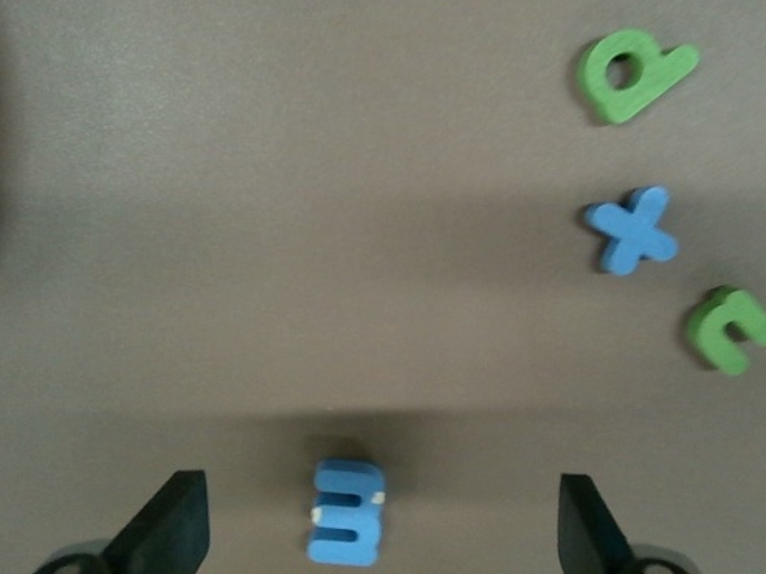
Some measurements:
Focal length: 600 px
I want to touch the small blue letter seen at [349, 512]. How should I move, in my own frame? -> Move the gripper 1.4 centimeters to the left, 2.1 centimeters down and 4.1 centimeters forward.
